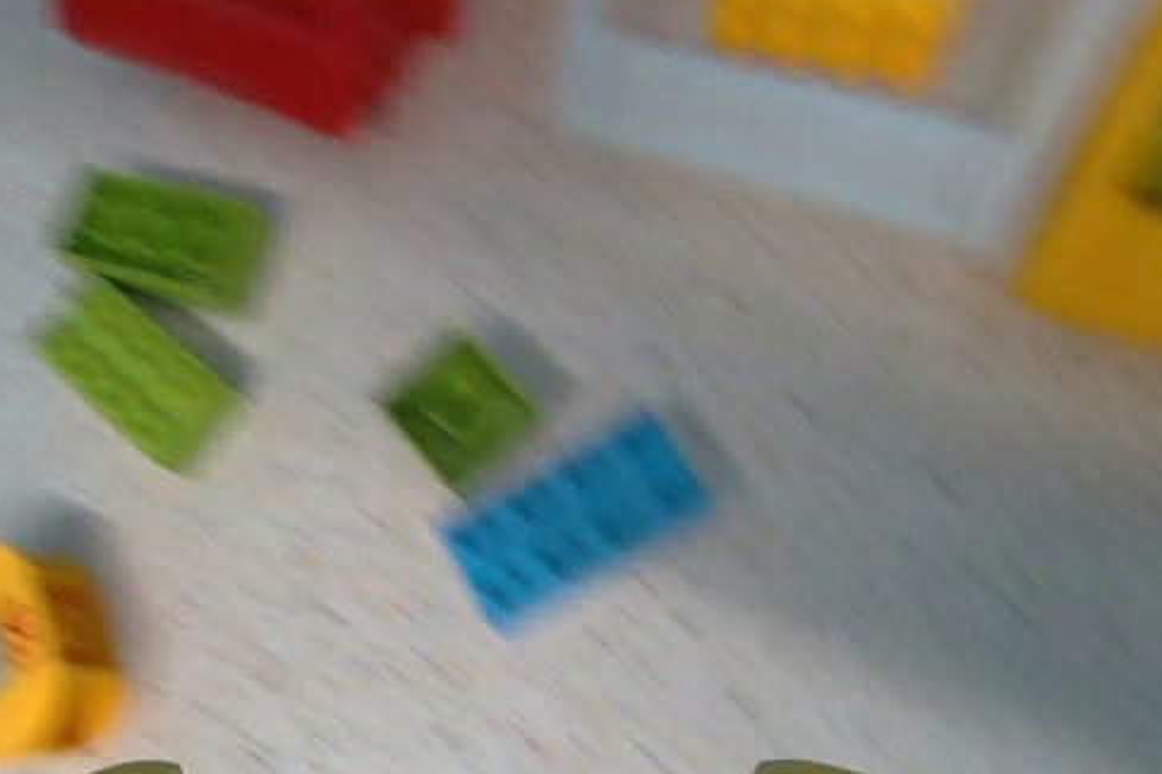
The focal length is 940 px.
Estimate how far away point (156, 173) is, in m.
0.321
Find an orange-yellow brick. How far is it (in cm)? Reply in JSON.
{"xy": [849, 8], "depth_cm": 24.0}
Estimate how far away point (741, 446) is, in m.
0.251
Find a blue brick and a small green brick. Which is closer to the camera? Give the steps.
Blue brick: at (535, 540), depth ≈ 23.9 cm
Small green brick: at (147, 384), depth ≈ 27.9 cm
Compare the depths: 23.9 < 27.9
Closer: blue brick
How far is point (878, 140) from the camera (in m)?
0.220
